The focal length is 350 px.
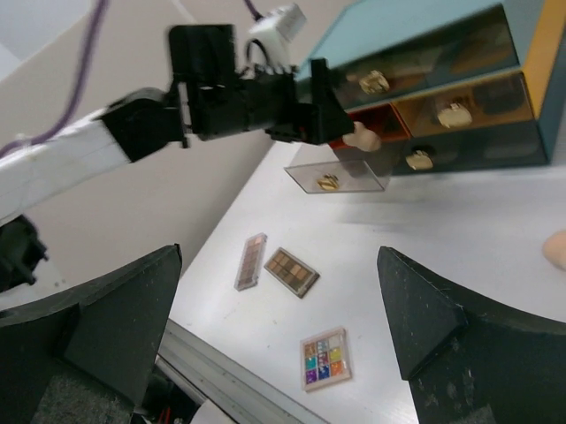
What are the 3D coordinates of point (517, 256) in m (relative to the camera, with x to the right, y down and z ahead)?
(0.265, 0.055, 0.401)

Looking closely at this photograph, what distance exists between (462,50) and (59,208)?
80.6cm

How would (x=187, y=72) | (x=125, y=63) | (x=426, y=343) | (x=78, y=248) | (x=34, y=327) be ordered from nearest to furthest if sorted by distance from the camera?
(x=34, y=327) < (x=426, y=343) < (x=187, y=72) < (x=78, y=248) < (x=125, y=63)

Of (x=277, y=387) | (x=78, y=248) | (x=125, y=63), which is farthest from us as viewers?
(x=125, y=63)

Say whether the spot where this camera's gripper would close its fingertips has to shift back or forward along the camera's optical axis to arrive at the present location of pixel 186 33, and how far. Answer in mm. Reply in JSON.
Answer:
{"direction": "forward", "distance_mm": 180}

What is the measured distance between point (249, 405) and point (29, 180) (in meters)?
0.41

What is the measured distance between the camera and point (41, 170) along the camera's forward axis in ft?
1.14

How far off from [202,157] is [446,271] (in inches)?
28.83

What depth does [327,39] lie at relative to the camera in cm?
60.4

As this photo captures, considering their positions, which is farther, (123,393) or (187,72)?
(187,72)

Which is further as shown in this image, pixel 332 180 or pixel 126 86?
pixel 126 86

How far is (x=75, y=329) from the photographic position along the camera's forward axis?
78 mm

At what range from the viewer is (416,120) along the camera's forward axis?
0.49 meters

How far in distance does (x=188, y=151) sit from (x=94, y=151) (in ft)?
2.02

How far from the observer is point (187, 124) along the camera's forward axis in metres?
0.37

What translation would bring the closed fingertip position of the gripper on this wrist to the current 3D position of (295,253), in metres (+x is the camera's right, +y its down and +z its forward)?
(0.015, 0.064, 0.504)

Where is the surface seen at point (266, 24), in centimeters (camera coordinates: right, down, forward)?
(-2.7, -20.8, 38.7)

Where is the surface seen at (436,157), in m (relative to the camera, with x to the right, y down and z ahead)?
(0.225, -0.080, 0.534)

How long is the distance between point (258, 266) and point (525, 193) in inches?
18.32

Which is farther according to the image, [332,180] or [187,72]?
[332,180]

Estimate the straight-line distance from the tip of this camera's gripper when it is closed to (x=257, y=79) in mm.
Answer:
306

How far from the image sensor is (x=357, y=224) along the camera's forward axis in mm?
602

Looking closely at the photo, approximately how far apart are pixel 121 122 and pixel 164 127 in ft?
0.13

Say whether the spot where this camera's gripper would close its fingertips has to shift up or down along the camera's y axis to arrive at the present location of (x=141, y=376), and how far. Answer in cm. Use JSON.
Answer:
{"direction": "down", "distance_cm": 3.5}

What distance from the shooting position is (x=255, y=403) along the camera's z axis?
49.8cm

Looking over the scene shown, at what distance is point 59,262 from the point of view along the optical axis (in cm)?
75.0

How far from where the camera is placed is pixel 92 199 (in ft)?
2.60
